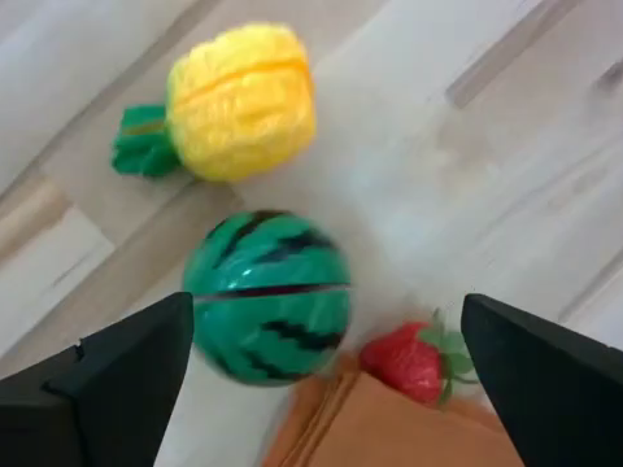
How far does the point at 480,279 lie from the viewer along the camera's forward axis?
200mm

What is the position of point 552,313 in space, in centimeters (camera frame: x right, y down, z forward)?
(11.7, 3.9, 20.8)

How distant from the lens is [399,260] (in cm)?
19.3

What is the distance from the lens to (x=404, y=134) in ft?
0.612

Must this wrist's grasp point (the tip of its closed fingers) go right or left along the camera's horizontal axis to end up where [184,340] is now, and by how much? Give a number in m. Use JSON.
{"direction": "left", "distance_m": 0.035}

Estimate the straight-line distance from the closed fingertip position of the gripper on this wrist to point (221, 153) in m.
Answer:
0.065

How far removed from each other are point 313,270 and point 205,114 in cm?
6.1

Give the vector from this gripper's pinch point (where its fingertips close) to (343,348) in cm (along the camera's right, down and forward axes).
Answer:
(1.0, 3.3, 8.4)

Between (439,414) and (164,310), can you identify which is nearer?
(164,310)

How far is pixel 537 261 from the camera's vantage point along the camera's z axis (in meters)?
0.204

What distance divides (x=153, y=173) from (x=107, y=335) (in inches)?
3.58

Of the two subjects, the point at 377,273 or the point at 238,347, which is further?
the point at 377,273

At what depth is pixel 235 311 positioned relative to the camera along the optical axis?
0.130 m

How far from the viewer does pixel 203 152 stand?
139 mm

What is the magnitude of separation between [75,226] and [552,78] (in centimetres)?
21.9

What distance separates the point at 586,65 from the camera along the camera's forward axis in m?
0.196

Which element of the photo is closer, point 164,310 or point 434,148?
point 164,310

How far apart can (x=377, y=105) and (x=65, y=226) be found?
14.2 centimetres

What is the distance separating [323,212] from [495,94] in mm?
93

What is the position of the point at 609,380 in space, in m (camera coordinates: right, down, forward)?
(0.046, 0.023, 0.066)

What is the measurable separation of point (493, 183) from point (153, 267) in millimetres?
157

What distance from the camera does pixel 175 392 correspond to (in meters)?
0.092

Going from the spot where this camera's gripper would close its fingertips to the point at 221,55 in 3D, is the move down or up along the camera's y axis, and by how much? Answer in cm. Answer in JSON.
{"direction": "up", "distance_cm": 7.7}

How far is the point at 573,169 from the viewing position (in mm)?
201

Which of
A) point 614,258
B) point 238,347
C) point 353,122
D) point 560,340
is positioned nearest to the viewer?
point 560,340

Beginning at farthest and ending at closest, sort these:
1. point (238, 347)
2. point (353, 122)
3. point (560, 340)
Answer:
point (353, 122), point (238, 347), point (560, 340)

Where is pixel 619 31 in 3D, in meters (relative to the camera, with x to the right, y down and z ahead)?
(0.139, -0.091, 0.196)
